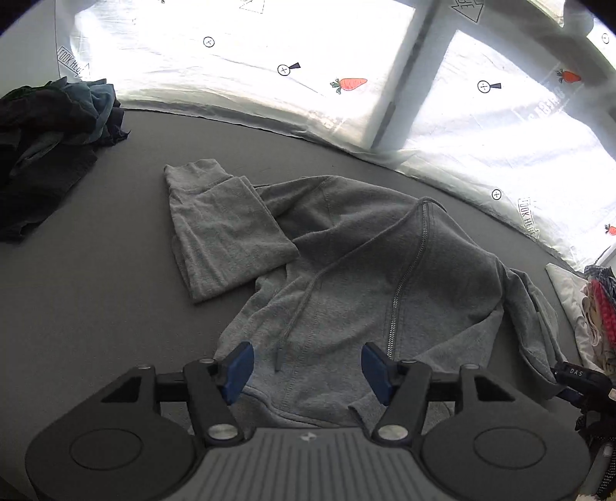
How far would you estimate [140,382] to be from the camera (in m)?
0.085

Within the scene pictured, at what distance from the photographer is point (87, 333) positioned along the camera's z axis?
0.234 meters

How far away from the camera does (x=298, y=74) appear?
1.584ft

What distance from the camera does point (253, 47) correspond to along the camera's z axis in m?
0.443

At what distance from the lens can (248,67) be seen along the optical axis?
0.484 metres

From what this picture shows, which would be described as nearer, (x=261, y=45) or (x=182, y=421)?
(x=182, y=421)

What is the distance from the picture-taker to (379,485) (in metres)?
0.044

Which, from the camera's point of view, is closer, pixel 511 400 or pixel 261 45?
pixel 511 400

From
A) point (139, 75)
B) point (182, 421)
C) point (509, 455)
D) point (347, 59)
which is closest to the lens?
point (509, 455)

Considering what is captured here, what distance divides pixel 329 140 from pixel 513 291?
46.6 cm

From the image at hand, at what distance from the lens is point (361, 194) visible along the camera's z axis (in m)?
0.377

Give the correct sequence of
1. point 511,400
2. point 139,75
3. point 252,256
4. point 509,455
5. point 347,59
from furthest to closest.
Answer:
point 139,75
point 347,59
point 252,256
point 511,400
point 509,455

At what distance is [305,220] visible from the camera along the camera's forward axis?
381 mm

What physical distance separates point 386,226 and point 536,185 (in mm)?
550

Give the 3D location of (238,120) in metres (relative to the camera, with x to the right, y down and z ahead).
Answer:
(-0.152, -0.359, 0.557)

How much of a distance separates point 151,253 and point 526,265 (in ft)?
2.439

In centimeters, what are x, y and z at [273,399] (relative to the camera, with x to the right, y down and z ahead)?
(-3.0, 10.3, 24.0)

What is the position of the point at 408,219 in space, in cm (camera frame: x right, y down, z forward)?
(12.7, -8.0, 34.3)

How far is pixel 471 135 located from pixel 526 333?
421 mm

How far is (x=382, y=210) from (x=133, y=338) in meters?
0.324

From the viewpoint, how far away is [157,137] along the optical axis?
46.8cm

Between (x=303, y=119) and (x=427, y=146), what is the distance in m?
0.280

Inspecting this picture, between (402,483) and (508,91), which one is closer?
(402,483)
